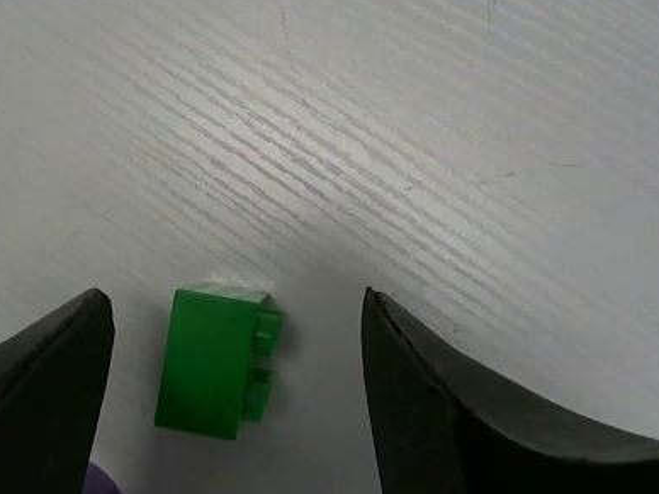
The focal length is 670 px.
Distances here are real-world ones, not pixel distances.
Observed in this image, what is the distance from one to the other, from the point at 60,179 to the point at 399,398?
11.8cm

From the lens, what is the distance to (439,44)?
18.0cm

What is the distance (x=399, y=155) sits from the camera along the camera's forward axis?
180 millimetres

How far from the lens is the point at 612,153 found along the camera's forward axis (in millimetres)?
180

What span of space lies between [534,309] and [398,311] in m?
0.06

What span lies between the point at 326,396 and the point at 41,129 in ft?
0.35

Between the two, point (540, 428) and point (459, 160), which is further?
point (459, 160)

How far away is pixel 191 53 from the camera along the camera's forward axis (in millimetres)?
179

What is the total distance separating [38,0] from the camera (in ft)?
0.59

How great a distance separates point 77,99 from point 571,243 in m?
0.14

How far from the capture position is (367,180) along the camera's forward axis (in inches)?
7.08

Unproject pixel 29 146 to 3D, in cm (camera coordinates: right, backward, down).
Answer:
(-8.4, -17.9, -2.8)

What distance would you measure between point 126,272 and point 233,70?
0.206 feet

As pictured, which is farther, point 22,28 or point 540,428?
point 22,28

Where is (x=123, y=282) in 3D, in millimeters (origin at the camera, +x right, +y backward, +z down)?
(-57, -179, 10)

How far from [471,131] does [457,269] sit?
0.120 feet

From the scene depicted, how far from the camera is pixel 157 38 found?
0.587 feet

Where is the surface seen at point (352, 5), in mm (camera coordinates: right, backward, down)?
(6, -179, -65)

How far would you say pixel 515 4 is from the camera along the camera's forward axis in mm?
180

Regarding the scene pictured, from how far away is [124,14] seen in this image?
179 millimetres

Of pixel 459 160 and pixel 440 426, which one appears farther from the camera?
pixel 459 160
